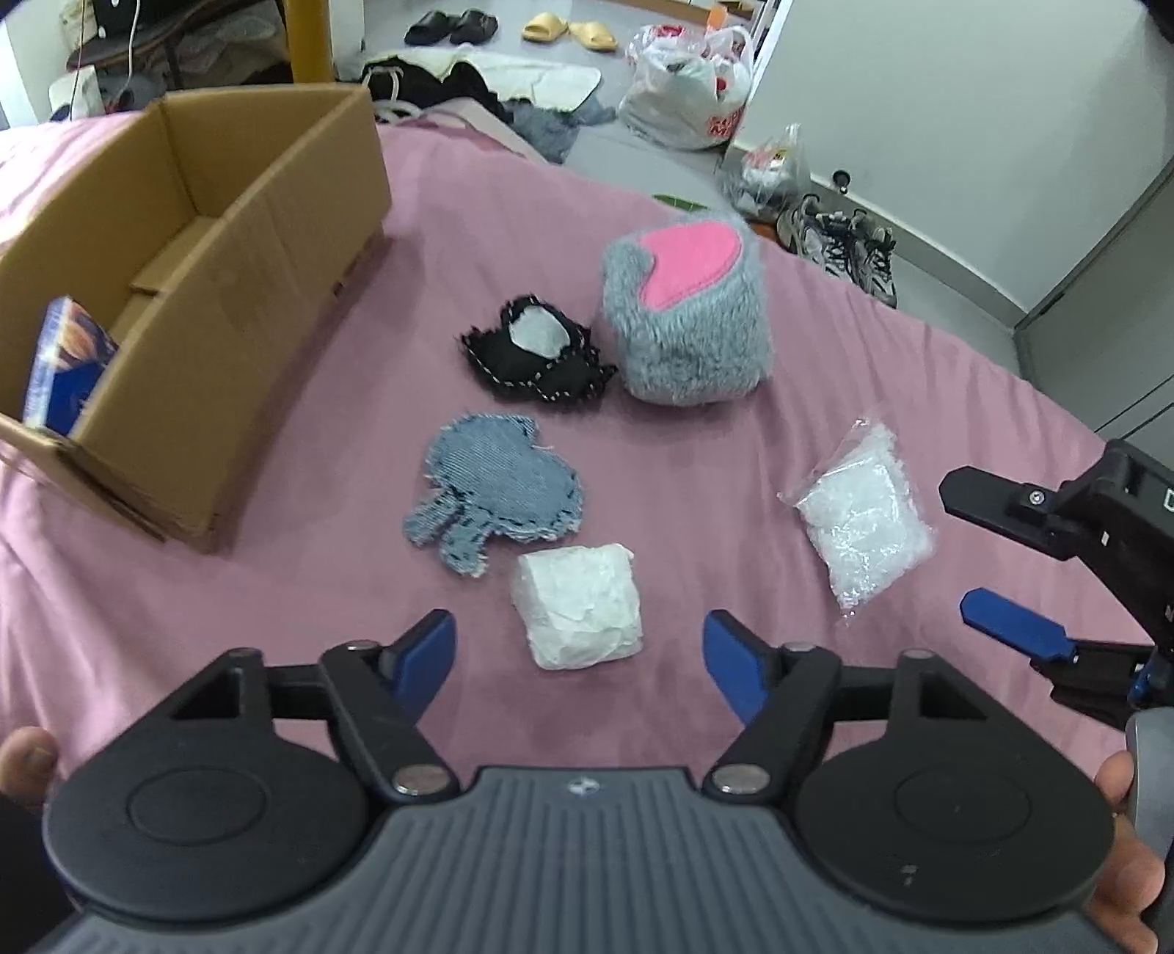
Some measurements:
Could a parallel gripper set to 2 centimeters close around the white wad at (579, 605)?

no

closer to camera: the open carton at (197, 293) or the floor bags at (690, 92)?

open carton

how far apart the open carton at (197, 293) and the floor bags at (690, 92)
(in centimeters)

115.1

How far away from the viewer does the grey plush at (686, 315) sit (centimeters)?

19.3

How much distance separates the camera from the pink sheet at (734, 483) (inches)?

9.1

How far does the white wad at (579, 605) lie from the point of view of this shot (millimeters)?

177

